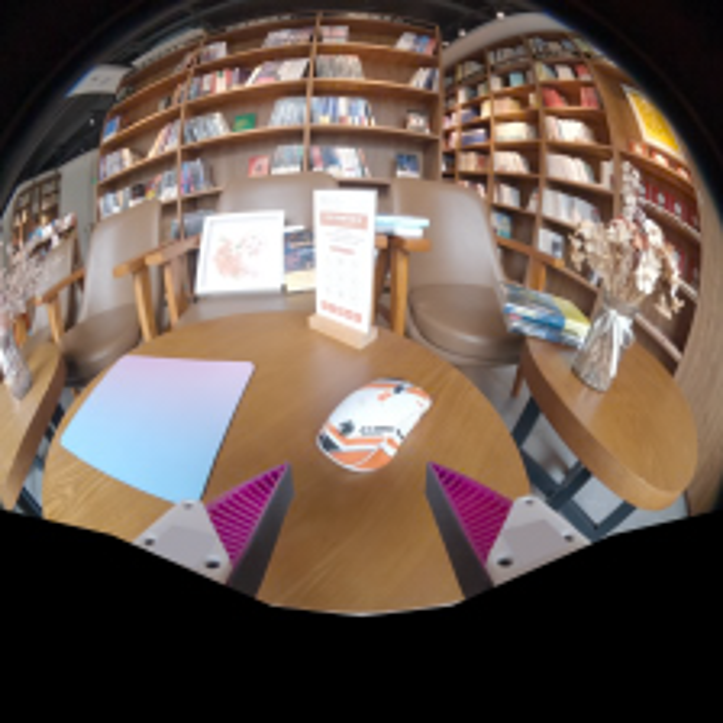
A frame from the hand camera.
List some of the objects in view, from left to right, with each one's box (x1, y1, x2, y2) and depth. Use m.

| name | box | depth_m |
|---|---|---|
| pink blue mouse pad | [61, 355, 255, 504] | 0.241 |
| brown leather chair | [145, 171, 339, 329] | 0.843 |
| framed picture | [197, 210, 284, 294] | 0.803 |
| book | [249, 155, 271, 178] | 1.506 |
| book | [284, 226, 316, 294] | 0.835 |
| white sign stand | [310, 190, 378, 349] | 0.331 |
| white orange computer mouse | [316, 378, 433, 471] | 0.227 |
| brown leather chair | [391, 178, 523, 365] | 0.823 |
| book | [397, 155, 420, 178] | 1.571 |
| book | [500, 281, 591, 339] | 0.475 |

